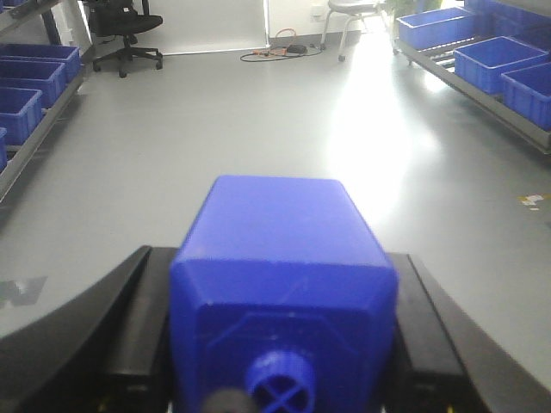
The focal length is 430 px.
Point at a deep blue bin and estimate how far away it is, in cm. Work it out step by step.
Location: (284, 281)
Edges: (170, 294), (395, 294)
Apparent size = 395 - 170 = 225 px
Actual size ≈ 4.2 cm
Distance = focal length × actual size / apparent size = 430 × 4.2 / 225 = 8.0 cm
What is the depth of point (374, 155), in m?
2.224
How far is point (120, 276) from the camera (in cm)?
9.6
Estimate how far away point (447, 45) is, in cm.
309.0
